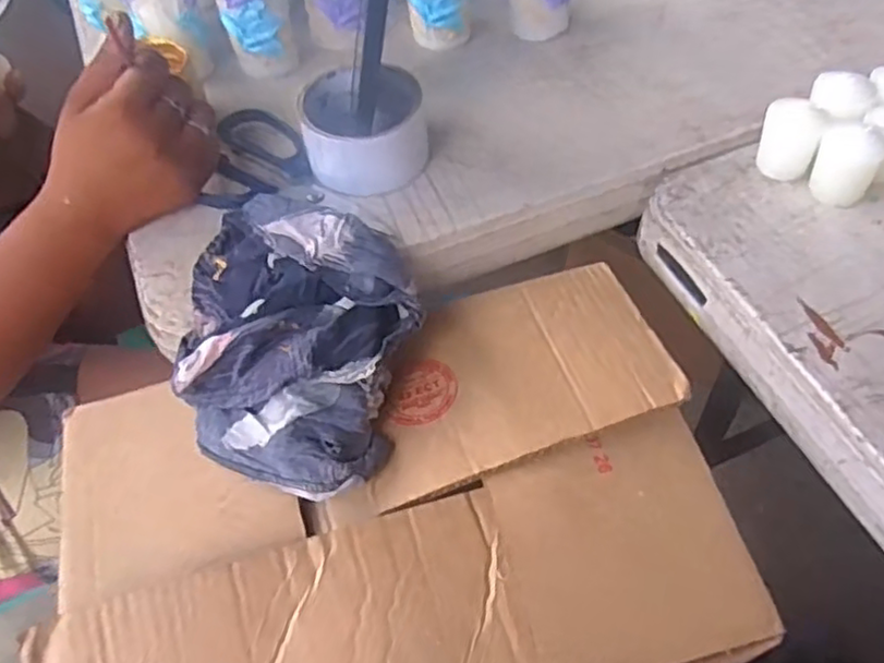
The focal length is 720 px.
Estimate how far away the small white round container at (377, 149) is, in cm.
49.0
